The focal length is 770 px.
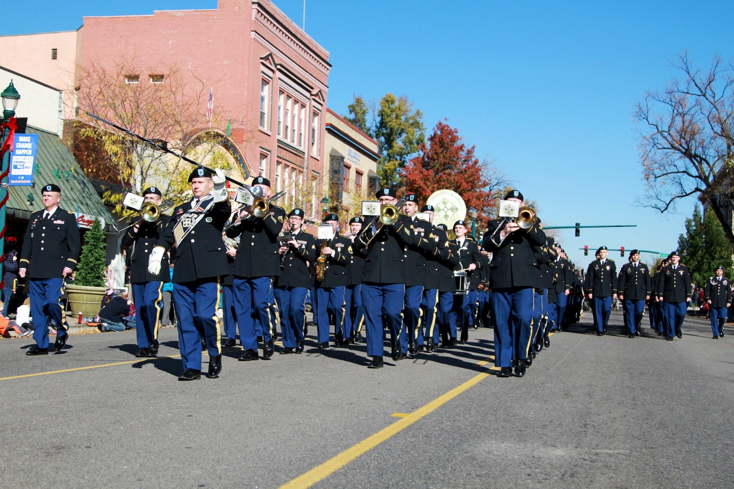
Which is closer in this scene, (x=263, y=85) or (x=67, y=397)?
(x=67, y=397)

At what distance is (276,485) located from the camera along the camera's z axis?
4293 mm

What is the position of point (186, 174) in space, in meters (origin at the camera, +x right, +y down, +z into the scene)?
(-5.85, -2.26, 24.94)

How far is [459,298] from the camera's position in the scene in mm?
15219

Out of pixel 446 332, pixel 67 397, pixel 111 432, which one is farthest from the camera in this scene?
pixel 446 332

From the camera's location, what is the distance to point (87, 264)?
20.4 meters

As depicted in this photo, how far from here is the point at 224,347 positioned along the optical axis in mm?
12086

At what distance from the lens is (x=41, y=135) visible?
85.8ft

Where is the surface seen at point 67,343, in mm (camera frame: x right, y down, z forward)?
(-4849, 1605, 12469)

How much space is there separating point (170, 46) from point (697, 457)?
3339 centimetres

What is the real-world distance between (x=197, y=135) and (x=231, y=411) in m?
21.8

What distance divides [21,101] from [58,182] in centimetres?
306

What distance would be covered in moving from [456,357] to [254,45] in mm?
25954

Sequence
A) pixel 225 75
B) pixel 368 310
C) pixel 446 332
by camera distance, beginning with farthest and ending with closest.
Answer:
pixel 225 75
pixel 446 332
pixel 368 310

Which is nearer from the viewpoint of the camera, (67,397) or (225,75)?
(67,397)

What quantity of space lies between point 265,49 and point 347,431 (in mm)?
31907

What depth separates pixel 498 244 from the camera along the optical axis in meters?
9.49

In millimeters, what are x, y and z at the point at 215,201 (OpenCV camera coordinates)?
(-1549, -443, 7863)

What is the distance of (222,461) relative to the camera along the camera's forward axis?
475cm

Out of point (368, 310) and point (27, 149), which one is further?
point (27, 149)

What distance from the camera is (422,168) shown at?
52.9 m

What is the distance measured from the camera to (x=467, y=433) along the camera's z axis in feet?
19.2

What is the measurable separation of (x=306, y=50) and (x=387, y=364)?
32249 mm
